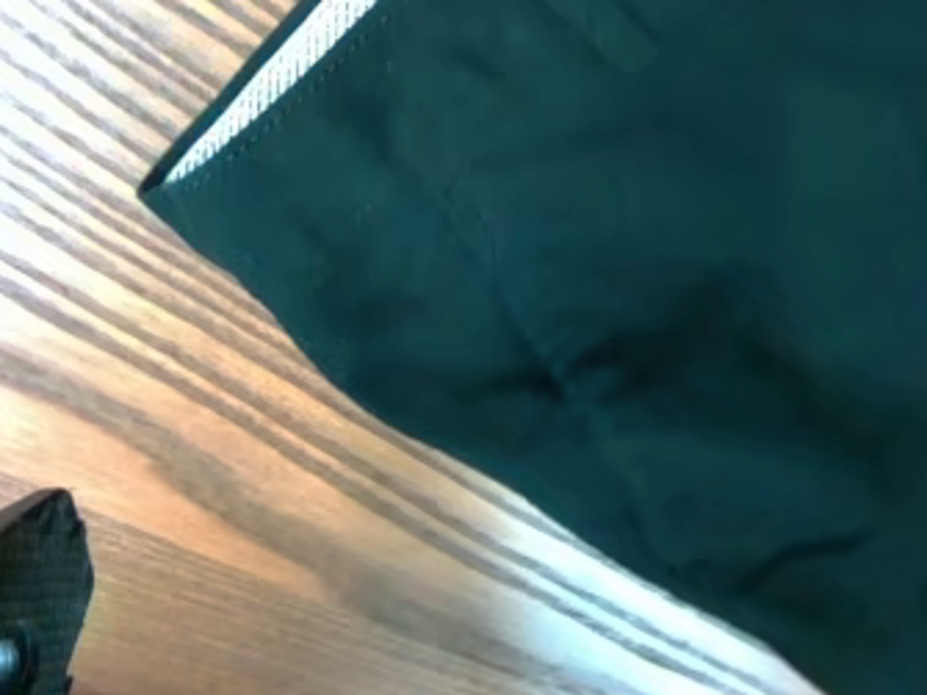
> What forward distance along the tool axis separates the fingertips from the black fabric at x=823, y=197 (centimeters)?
Close to 14.6 cm.
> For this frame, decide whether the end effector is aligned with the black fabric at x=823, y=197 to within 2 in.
No
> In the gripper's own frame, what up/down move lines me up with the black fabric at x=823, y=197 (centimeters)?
It's 2.8 cm down in the gripper's frame.
